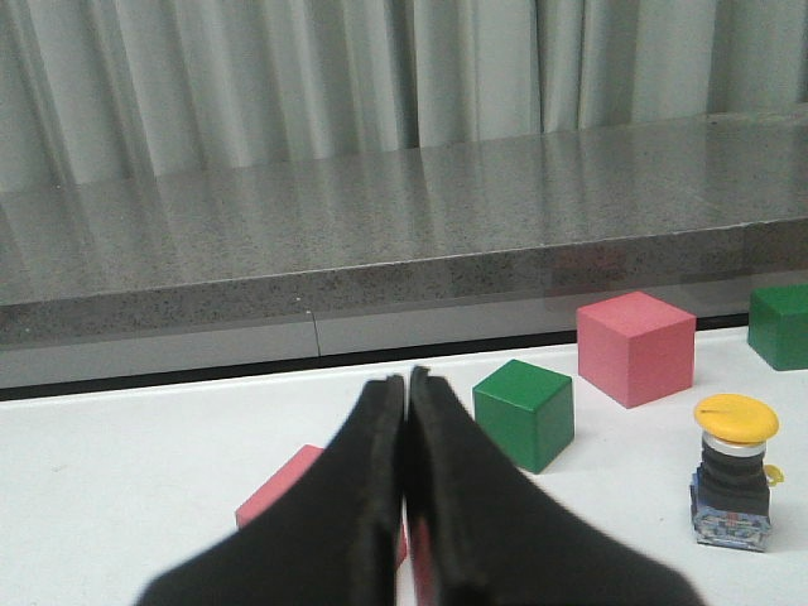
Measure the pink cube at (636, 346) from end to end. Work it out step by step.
Physical span ≈ 9.0 cm
Opposite edges: (636, 292), (636, 404)
Span in pixels = 404 - 292 = 112 px
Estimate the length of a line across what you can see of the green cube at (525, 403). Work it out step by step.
Physical span ≈ 6.7 cm
Opposite edges: (495, 371), (565, 445)
Span in pixels = sqrt((565 - 495)^2 + (445 - 371)^2) = 102 px
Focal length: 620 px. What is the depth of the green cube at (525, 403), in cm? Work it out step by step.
Depth = focal length * physical span / span in pixels = 620 * 6.7 / 102 = 40.7 cm
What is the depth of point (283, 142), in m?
1.147
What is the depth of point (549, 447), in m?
0.407
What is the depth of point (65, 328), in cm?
56.3
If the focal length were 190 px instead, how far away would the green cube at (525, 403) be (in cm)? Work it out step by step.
Depth = focal length * physical span / span in pixels = 190 * 6.7 / 102 = 12.5 cm
